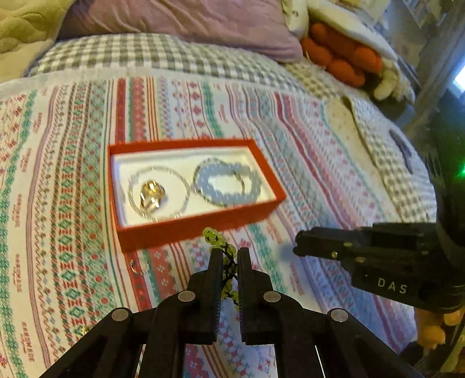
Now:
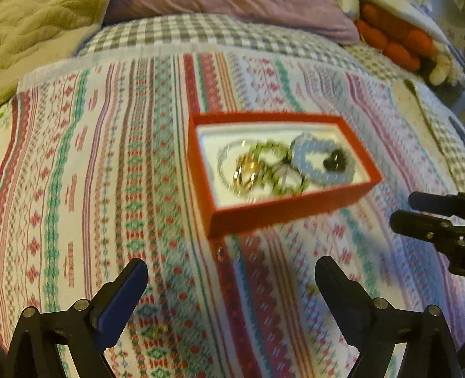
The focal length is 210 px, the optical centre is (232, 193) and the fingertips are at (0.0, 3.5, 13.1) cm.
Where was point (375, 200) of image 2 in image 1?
[287, 215]
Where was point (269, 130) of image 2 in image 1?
[180, 156]
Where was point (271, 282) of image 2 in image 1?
[177, 290]
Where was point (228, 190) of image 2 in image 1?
[135, 211]
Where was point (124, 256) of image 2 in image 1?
[57, 265]
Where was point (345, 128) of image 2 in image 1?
[255, 150]
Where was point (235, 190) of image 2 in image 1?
[140, 211]
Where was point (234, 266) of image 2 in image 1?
[145, 275]
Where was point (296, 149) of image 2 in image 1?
[201, 173]
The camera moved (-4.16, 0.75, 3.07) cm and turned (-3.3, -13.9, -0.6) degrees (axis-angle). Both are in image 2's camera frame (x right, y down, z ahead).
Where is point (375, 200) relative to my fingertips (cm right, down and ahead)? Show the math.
Same point in image 1: (287, 215)
Lens distortion: too large to triangulate
Depth ~ 22.8 cm
Right of the camera ~ 18.5 cm
Down from the camera ~ 0.9 cm
Offset = (right, down, depth) - fingertips = (18.5, 0.9, 22.8) - (0.0, 3.5, 13.1) = (18.5, -2.6, 9.7) cm
Would the fingertips close on that exact spot? no
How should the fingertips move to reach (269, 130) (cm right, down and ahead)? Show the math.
Same point in image 1: (180, 156)
Lens distortion: too large to triangulate
Depth ~ 20.7 cm
Right of the camera ~ 3.8 cm
Down from the camera ~ -6.5 cm
Offset = (right, down, depth) - fingertips = (3.8, -6.5, 20.7) - (0.0, 3.5, 13.1) = (3.8, -10.0, 7.6) cm
Would the fingertips close on that exact spot? no
